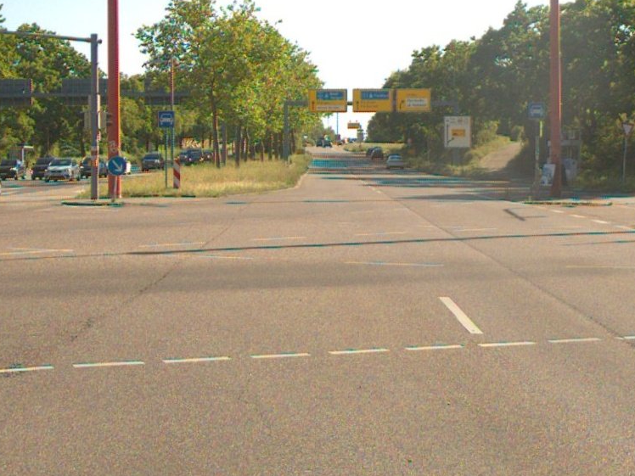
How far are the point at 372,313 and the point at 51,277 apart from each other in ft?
18.1

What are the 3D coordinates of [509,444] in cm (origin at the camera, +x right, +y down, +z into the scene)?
(106, 108, 766)

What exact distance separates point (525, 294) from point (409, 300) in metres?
1.68

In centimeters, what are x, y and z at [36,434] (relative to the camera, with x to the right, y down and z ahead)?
(-161, 107, 792)

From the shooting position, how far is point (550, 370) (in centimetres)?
1033

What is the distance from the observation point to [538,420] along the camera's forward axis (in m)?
8.42

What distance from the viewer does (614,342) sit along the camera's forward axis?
38.8 feet

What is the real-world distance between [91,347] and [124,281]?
5899 millimetres

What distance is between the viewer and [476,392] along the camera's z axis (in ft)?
30.5

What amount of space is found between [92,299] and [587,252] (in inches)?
392

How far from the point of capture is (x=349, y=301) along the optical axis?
14843 mm

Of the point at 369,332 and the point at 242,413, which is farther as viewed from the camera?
the point at 369,332

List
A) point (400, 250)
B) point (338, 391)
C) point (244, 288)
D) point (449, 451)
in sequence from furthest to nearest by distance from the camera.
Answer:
point (400, 250)
point (244, 288)
point (338, 391)
point (449, 451)

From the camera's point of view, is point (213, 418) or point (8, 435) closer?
point (8, 435)

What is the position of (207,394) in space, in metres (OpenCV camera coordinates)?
(-0.74, 1.00, 9.30)

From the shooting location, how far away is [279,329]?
41.0ft

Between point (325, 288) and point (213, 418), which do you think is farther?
point (325, 288)

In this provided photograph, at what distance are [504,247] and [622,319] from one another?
9.96 metres

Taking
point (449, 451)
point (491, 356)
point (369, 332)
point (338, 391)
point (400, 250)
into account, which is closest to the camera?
point (449, 451)

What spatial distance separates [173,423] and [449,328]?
4.92 metres

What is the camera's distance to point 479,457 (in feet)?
23.9

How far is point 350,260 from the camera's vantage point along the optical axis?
20.3 metres

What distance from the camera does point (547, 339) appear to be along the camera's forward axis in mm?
12032
